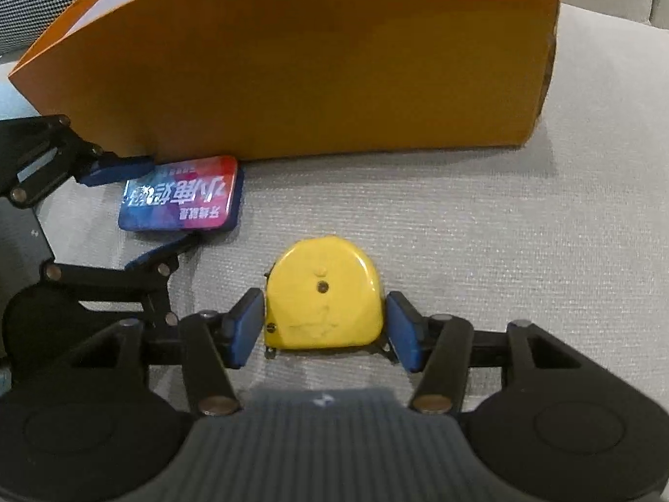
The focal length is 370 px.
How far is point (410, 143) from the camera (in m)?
0.19
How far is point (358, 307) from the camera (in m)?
0.13
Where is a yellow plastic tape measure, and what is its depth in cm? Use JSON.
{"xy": [325, 299], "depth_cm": 13.5}
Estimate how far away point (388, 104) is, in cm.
16.1
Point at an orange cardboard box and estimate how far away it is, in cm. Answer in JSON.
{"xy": [332, 55], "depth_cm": 13.7}
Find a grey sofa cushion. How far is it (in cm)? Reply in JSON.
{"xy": [527, 226], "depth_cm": 15.9}
